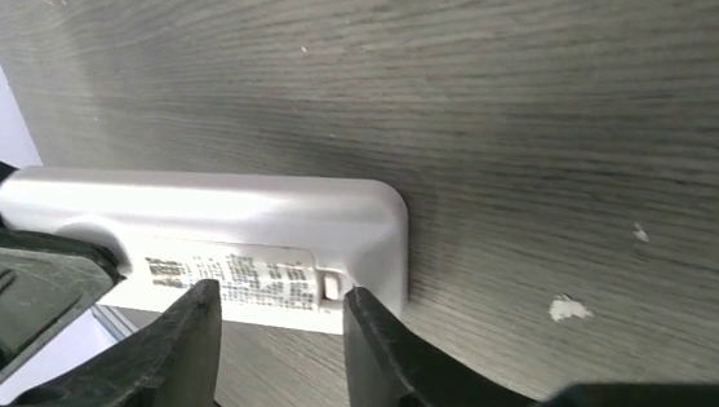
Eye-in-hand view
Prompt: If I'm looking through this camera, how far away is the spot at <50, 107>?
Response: It's 428 mm away.

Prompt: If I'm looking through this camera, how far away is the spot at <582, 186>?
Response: It's 115 mm away.

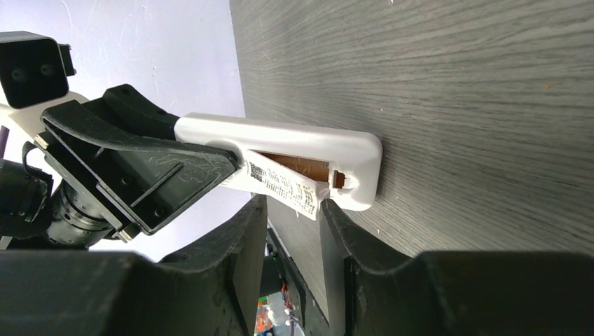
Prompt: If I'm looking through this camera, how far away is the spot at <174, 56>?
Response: It's 637 mm away.

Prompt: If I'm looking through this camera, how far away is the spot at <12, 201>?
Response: It's 218 mm away.

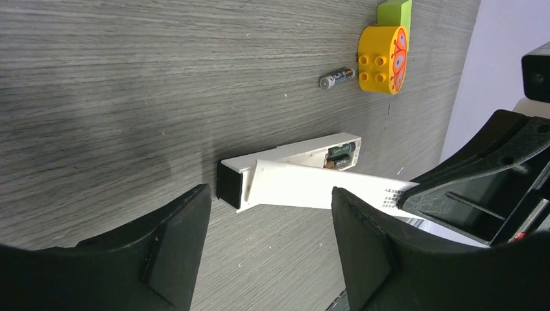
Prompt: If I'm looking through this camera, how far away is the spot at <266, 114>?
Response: It's 199 mm away.

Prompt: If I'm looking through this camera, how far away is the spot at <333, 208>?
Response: It's 141 mm away.

